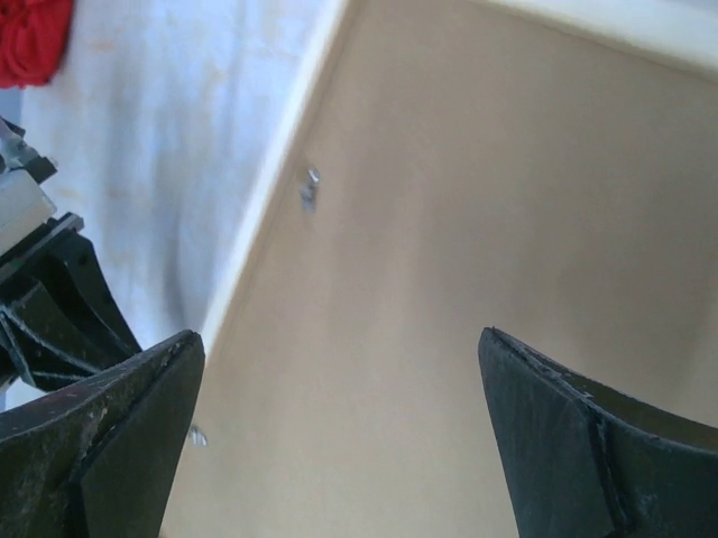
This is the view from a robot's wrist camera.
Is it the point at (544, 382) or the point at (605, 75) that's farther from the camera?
the point at (605, 75)

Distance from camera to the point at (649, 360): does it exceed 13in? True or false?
false

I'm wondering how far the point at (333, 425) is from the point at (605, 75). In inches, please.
8in

